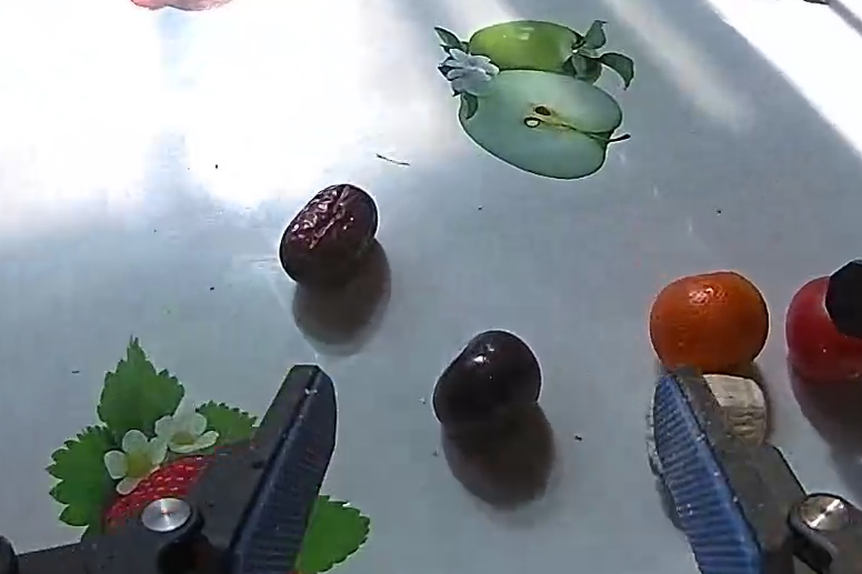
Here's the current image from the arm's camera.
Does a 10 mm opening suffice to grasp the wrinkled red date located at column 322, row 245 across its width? no
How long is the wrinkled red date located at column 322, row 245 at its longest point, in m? 0.030 m
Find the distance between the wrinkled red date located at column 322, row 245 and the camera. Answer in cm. 17.1 cm
